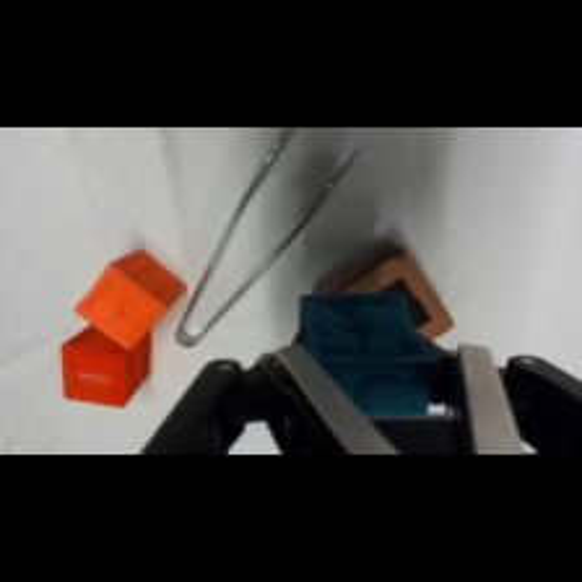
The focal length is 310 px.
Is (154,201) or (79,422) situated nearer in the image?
(154,201)

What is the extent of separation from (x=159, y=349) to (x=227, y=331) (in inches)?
2.90

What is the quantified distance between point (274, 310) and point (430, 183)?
17.6cm

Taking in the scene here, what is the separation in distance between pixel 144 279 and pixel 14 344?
18.6 centimetres

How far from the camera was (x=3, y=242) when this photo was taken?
0.944 feet

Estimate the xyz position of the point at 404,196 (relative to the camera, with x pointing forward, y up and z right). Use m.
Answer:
(0.266, 0.084, 0.095)

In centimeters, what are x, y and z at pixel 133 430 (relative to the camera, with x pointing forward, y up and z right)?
(35.5, -15.3, -17.9)

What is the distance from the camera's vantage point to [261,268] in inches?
11.28

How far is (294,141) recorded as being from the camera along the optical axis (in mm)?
254

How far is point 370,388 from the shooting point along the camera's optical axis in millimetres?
120

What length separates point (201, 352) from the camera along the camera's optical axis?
0.320 metres

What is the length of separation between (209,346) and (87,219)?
0.160m

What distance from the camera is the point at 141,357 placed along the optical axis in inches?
11.92

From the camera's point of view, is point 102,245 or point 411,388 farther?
point 102,245

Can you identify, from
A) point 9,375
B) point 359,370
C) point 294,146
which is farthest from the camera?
point 9,375

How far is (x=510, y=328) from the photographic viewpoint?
0.991 feet

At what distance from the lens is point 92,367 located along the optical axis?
0.898 feet
